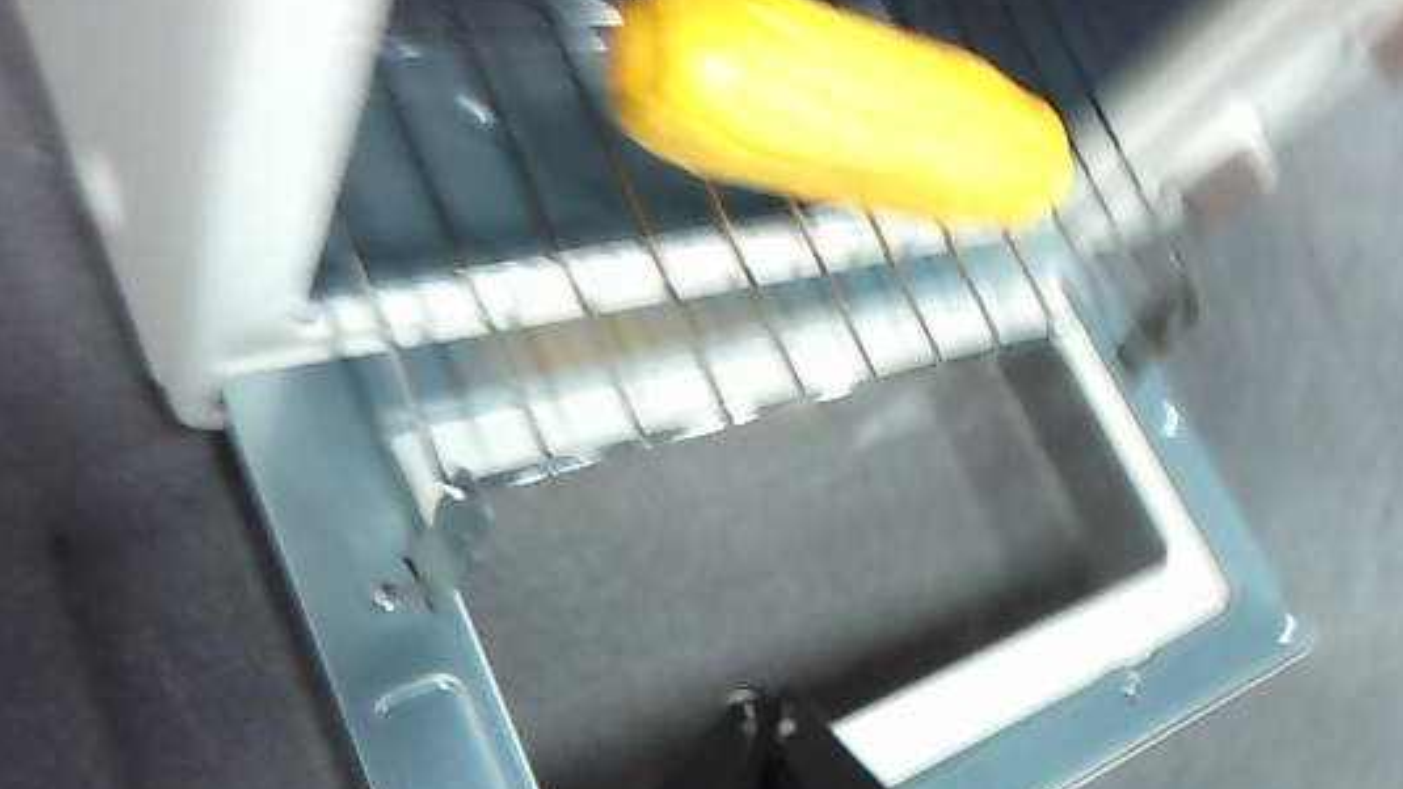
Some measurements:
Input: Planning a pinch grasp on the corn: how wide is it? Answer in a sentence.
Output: The corn has a width of 4.4cm.
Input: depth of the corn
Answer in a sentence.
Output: The corn sits 26.1cm from the camera.
